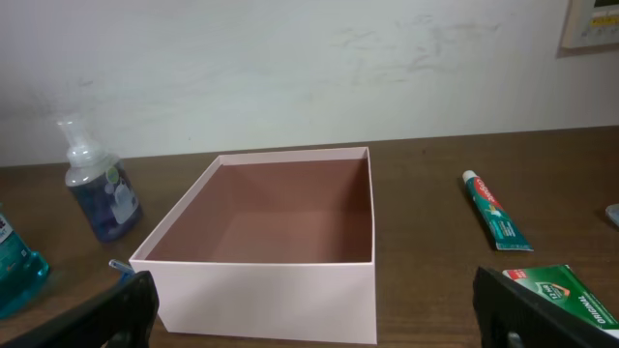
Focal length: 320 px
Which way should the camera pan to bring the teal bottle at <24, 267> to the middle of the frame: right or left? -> left
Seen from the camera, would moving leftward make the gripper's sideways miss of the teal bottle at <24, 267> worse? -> no
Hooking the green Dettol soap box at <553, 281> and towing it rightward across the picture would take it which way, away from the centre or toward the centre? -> away from the centre
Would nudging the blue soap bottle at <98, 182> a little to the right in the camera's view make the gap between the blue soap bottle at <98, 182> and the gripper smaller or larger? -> smaller
